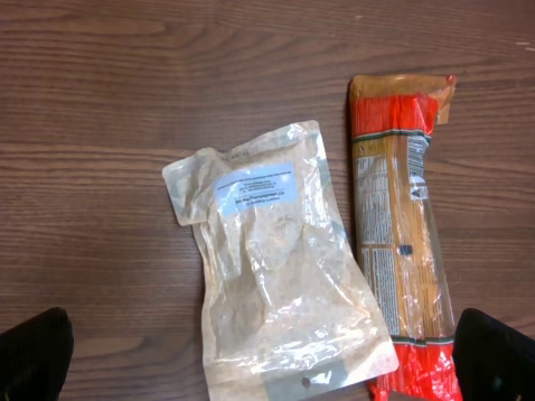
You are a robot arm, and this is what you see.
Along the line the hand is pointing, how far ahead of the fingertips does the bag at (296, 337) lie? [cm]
14.7 cm
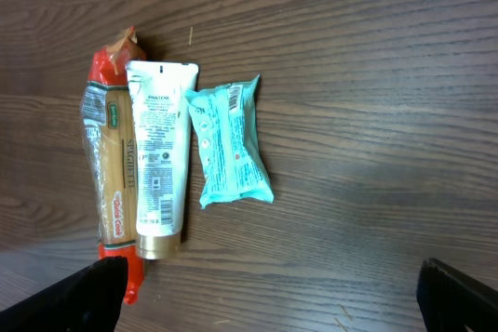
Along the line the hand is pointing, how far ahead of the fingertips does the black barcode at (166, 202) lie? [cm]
20.3 cm
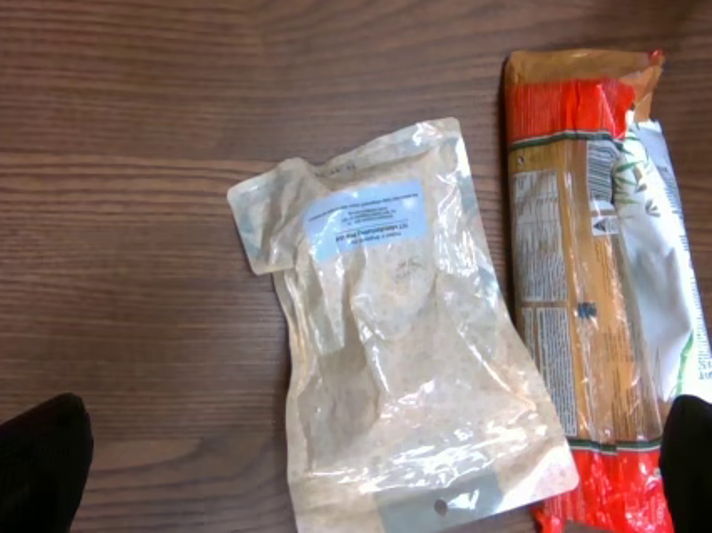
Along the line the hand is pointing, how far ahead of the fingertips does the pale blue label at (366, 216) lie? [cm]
21.1 cm
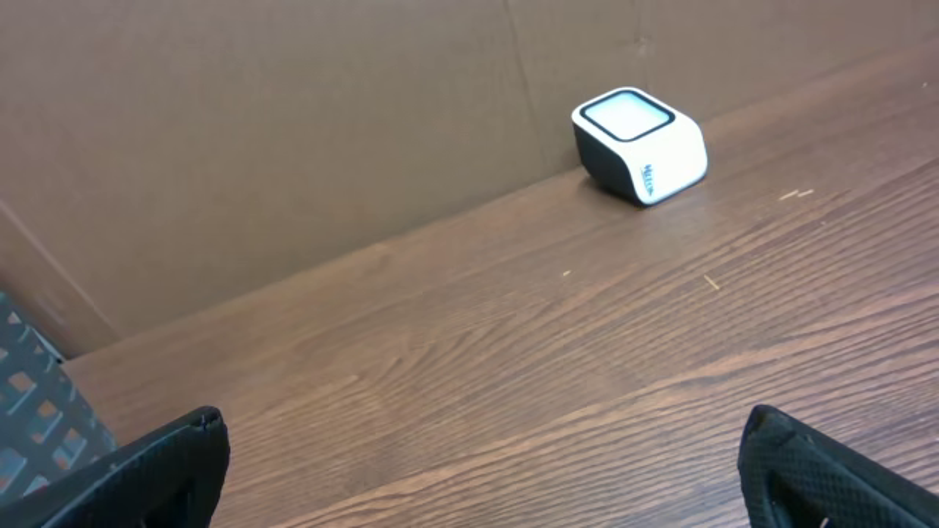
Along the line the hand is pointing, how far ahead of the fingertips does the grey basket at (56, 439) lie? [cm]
12.9 cm
